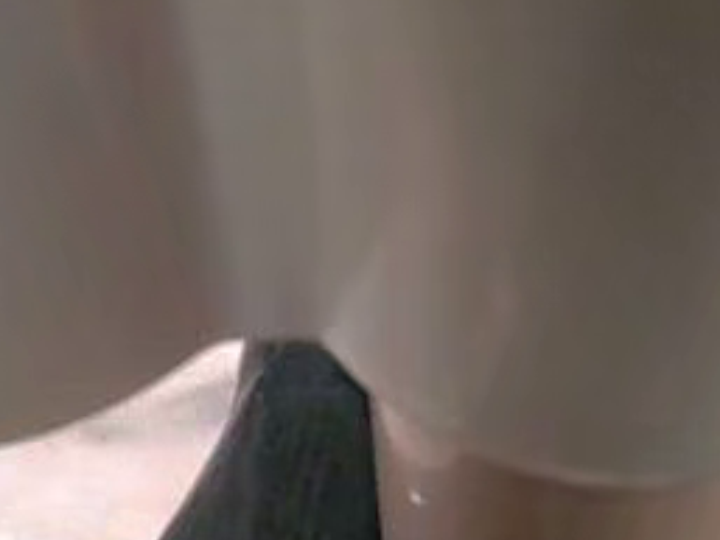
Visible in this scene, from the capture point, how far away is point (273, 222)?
0.221ft

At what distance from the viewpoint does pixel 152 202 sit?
66mm

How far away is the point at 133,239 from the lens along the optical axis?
67mm

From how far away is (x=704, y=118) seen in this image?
57 mm

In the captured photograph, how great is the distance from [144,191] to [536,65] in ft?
0.08

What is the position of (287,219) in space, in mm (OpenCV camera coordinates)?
(-4, -3, 67)

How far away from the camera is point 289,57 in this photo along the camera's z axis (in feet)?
0.20

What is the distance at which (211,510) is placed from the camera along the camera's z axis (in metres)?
0.07

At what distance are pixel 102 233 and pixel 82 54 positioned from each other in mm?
11

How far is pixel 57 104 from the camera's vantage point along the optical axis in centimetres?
6.2

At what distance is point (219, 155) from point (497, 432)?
0.02 metres

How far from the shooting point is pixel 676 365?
0.06 m

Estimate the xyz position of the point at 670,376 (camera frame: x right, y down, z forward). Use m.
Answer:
(0.018, 0.006, 0.064)

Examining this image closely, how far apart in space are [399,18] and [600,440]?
27mm

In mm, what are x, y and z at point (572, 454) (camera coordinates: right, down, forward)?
(12, 11, 66)

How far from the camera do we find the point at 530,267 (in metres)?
0.06

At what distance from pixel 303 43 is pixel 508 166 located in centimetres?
1.3
